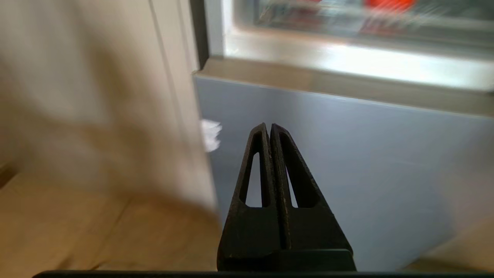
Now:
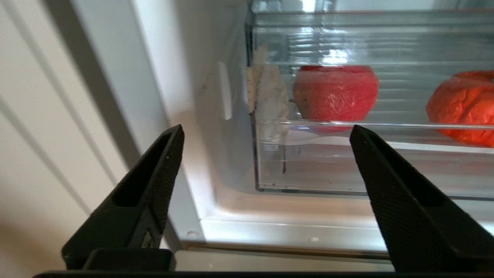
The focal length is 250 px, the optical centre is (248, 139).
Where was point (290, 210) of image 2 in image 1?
[272, 34]
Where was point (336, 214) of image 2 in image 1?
[297, 38]
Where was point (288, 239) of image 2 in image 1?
[272, 57]
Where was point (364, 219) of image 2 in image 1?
[311, 42]
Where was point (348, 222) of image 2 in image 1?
[302, 42]
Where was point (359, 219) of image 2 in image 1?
[308, 41]
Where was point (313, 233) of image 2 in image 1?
[284, 50]
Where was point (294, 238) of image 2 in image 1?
[273, 53]
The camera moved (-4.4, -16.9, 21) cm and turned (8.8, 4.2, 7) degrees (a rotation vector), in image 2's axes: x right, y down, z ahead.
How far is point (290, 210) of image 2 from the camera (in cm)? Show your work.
Same point in image 1: (272, 34)
Lens distortion: small
Without the rotation = (272, 34) rotated by (-8.8, -4.2, -7) degrees = (243, 76)
Parallax in y = 76 - 210 = -134 px
Pixels from centre = 76 - 139 = -63 px
Depth = (focal length * move down - pixels from centre * move ahead) / parallax = (250 * (-16.9) - (-63) * 21) / (-134) = (-4225 - (-1323)) / (-134) = -2902 / (-134) = 21.7 cm
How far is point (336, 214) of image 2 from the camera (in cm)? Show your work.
Same point in image 1: (297, 38)
Lens distortion: small
Without the rotation = (297, 38) rotated by (-8.8, -4.2, -7) degrees = (267, 77)
Parallax in y = 77 - 214 = -137 px
Pixels from centre = 77 - 139 = -62 px
Depth = (focal length * move down - pixels from centre * move ahead) / parallax = (250 * (-16.9) - (-62) * 21) / (-137) = (-4225 - (-1302)) / (-137) = -2923 / (-137) = 21.3 cm
